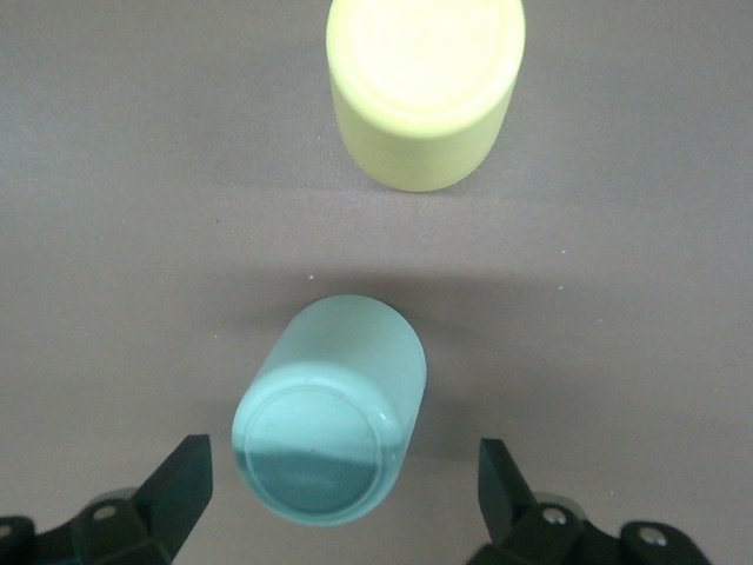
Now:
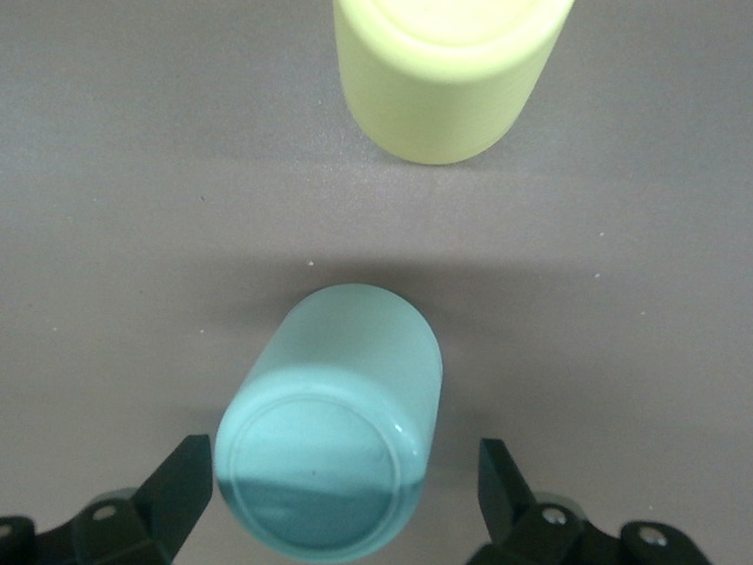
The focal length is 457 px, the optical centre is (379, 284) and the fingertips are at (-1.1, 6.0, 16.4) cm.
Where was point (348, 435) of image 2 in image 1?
[340, 419]
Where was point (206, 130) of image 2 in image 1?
[221, 161]
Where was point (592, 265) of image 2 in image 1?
[556, 278]
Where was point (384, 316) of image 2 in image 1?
[373, 322]
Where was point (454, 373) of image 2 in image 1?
[438, 372]
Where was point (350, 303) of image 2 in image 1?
[345, 311]
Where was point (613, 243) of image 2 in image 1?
[574, 259]
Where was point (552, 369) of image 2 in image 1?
[524, 368]
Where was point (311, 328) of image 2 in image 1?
[311, 333]
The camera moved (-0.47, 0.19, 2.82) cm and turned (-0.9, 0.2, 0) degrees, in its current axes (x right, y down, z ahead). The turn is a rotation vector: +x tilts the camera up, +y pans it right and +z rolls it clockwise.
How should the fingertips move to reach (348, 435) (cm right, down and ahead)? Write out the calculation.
Match in image 1: (340, 419)
Lens distortion: small
Corrected for the turn = (340, 419) rotated by (0.9, -0.2, 0) degrees = (339, 411)
Disparity in y = 411 − 435 = -24 px
Pixels from centre = 411 − 284 = 127 px
Depth = (focal length × move down − pixels from centre × move ahead) ÷ disparity = (457 × 0.19 − 127 × 2.82) ÷ (-24) = (86.83 − 358.14) ÷ (-24) = -271.31 ÷ (-24) = 11.3 cm
Right of the camera = (x − centre x) × depth ÷ focal length = (348 − 379) × 11.3 ÷ 457 = -0.8 cm
Down from the camera = (y − centre y) × depth ÷ focal length = (435 − 284) × 11.3 ÷ 457 = 3.7 cm
Offset = (right, down, depth) − fingertips = (-0.8, 3.7, 11.3) − (-1.1, 6.0, 16.4) = (0.3, -2.3, -5.1) cm
Between the fingers? no
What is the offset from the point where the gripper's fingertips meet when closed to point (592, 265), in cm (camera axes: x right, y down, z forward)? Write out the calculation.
Match in image 1: (556, 278)
Lens distortion: small
Corrected for the turn = (556, 278) rotated by (0.9, -0.2, 0) degrees = (554, 271)
Disparity in x = 554 − 592 = -38 px
Pixels from centre = 554 − 379 = 175 px
Depth = (focal length × move right − pixels from centre × move ahead) ÷ disparity = (457 × (-0.47) − 175 × 2.82) ÷ (-38) = (-214.79 − 493.5) ÷ (-38) = -708.29 ÷ (-38) = 18.6 cm
Right of the camera = (x − centre x) × depth ÷ focal length = (592 − 379) × 18.6 ÷ 457 = 8.7 cm
Down from the camera = (y − centre y) × depth ÷ focal length = (265 − 284) × 18.6 ÷ 457 = -0.8 cm
Offset = (right, down, depth) − fingertips = (8.7, -0.8, 18.6) − (-1.1, 6.0, 16.4) = (9.8, -6.8, 2.2) cm
Between the fingers? no
